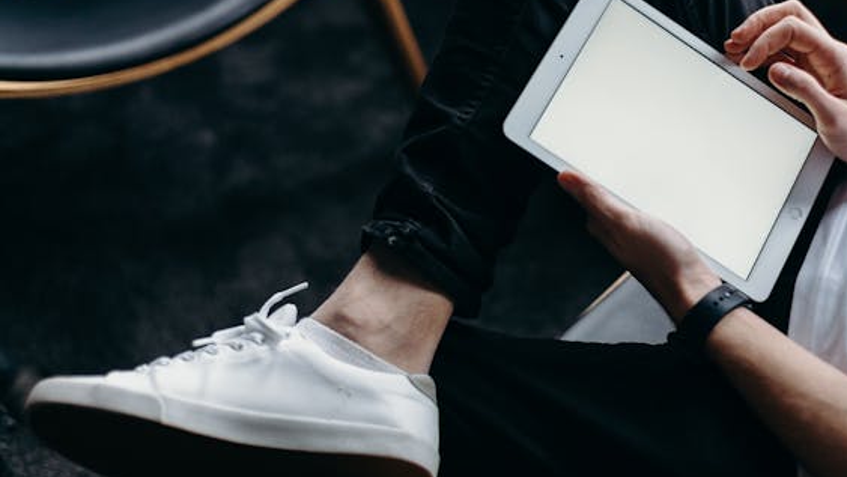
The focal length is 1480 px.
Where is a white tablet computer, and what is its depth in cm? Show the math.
Position in the image: (676, 133)
Endpoints: (552, 42), (802, 226)
Size in the image = sqrt((802 - 552)^2 + (226 - 42)^2) = 310 px
Actual size ≈ 23.6 cm
Distance = focal length * actual size / size in the image = 1480 * 23.6 / 310 = 112.7 cm
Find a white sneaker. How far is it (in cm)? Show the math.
Position in the image: (253, 416)
Endpoints: (27, 407), (437, 422)
Size in the image = sqrt((437 - 27)^2 + (422 - 407)^2) = 410 px
Actual size ≈ 28.7 cm
Distance = focal length * actual size / size in the image = 1480 * 28.7 / 410 = 103.6 cm
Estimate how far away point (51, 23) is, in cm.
144.8
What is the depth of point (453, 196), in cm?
110.4
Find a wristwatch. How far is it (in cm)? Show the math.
Position in the image: (707, 316)
Endpoints: (674, 345), (739, 289)
Size in the image = sqrt((739 - 674)^2 + (345 - 289)^2) = 86 px
Actual size ≈ 6.0 cm
Distance = focal length * actual size / size in the image = 1480 * 6.0 / 86 = 103.3 cm
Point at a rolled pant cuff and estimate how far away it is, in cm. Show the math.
Position in the image: (421, 261)
Endpoints: (370, 220), (480, 307)
Size in the image = sqrt((480 - 370)^2 + (307 - 220)^2) = 140 px
Actual size ≈ 10.2 cm
Distance = focal length * actual size / size in the image = 1480 * 10.2 / 140 = 107.8 cm
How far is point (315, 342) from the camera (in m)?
1.076
